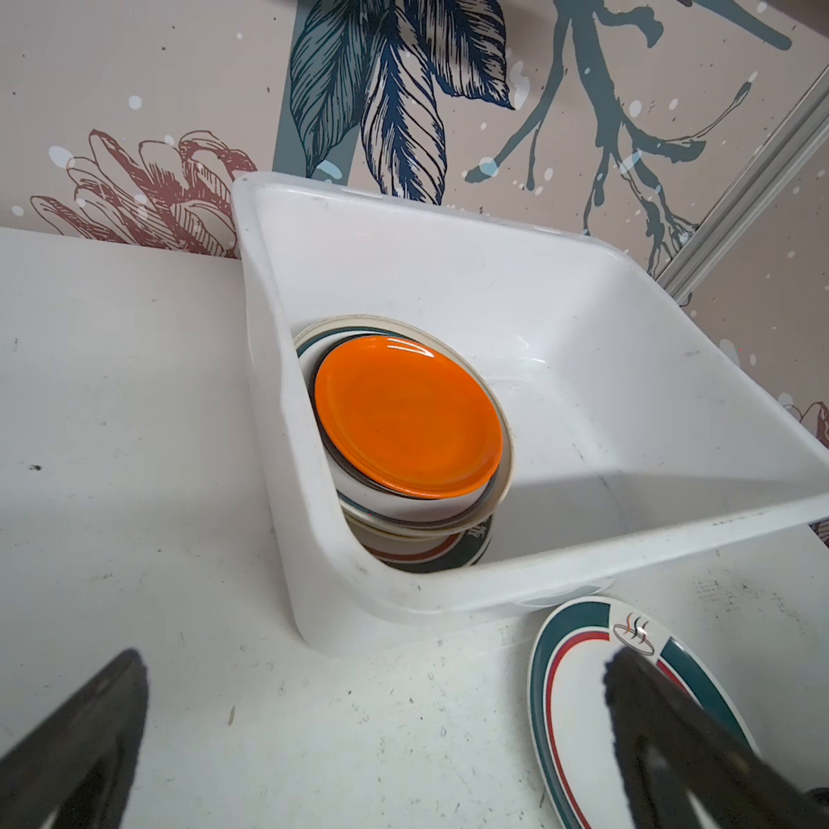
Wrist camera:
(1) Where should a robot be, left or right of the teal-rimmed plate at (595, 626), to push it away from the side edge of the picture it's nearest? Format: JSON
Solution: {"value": "right"}
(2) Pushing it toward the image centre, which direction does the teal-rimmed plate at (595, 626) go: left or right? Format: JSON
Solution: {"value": "left"}
